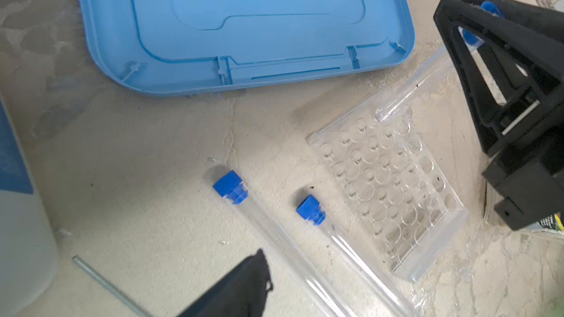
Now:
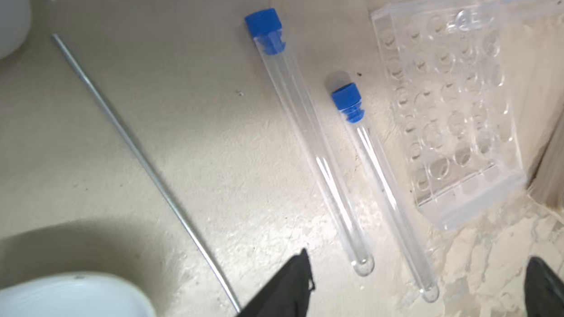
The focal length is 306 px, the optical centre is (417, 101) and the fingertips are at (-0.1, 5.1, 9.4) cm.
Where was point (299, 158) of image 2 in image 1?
[282, 274]
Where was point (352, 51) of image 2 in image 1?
[301, 172]
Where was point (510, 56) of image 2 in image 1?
[427, 121]
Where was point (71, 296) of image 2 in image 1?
out of view
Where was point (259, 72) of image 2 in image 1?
[233, 219]
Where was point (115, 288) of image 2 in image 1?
out of view
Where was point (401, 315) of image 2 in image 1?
out of view
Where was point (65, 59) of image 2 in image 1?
[85, 272]
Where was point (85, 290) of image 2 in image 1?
out of view
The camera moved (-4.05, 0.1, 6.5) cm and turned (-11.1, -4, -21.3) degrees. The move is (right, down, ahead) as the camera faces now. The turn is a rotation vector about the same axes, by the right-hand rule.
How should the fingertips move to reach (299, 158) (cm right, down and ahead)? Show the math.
Match in image 1: (282, 274)
Lens distortion: small, but non-square pixels can throw off triangulation
Estimated depth ≈ 18.0 cm
Right of the camera ≈ -6.9 cm
Down from the camera ≈ 3.2 cm
Offset = (right, down, depth) - fingertips = (-6.9, 3.2, 18.0) - (-0.1, 5.1, 9.4) = (-6.8, -1.9, 8.6) cm
Between the fingers? no
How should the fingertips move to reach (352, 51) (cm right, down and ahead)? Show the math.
Match in image 1: (301, 172)
Lens distortion: small
With the camera's turn undone = (301, 172) rotated by (11.1, 4, 21.3) degrees = (319, 71)
Disparity in x = 319 - 352 = -33 px
Pixels from centre = 319 - 417 = -98 px
Depth = (focal length · move right - pixels from centre · move ahead) / disparity = (306 · (-4.05) - (-98) · 6.5) / (-33) = (-1239.3 - (-637)) / (-33) = -602.3 / (-33) = 18.3 cm
Right of the camera ≈ -3.9 cm
Down from the camera ≈ -2.8 cm
Offset = (right, down, depth) - fingertips = (-3.9, -2.8, 18.3) - (-0.1, 5.1, 9.4) = (-3.8, -7.9, 8.9) cm
Between the fingers? no
